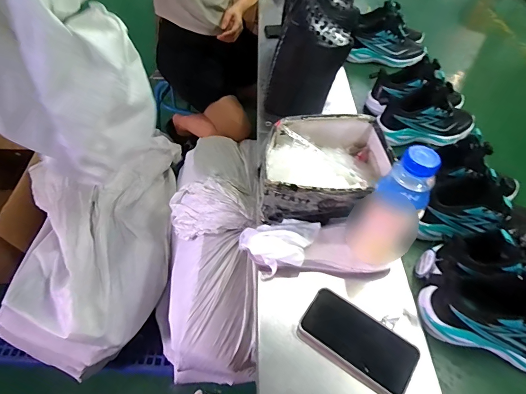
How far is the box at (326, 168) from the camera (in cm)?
62.2
